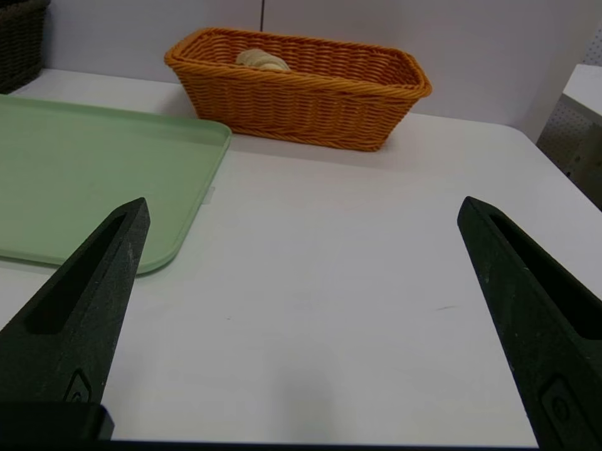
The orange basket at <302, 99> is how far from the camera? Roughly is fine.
About 44 centimeters.
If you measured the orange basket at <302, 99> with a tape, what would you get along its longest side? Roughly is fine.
About 26 centimeters.
